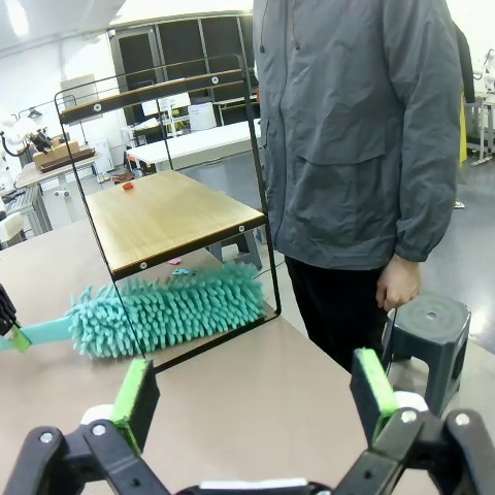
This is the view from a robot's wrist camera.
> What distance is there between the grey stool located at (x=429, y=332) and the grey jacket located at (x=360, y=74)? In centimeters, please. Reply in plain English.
Straight-line distance, the grey stool located at (x=429, y=332) to the grey jacket located at (x=360, y=74): 84.1 cm.
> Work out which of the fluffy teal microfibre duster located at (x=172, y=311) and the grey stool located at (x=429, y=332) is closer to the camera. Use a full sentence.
When the fluffy teal microfibre duster located at (x=172, y=311) and the grey stool located at (x=429, y=332) are compared by distance to the camera, the closer is the fluffy teal microfibre duster.
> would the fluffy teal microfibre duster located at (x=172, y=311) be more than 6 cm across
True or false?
true
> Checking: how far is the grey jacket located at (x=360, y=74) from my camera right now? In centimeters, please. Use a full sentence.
The grey jacket located at (x=360, y=74) has a depth from the camera of 48.2 cm.
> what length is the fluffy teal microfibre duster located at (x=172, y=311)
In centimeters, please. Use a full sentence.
Tip to tip, the fluffy teal microfibre duster located at (x=172, y=311) measures about 28.9 cm.
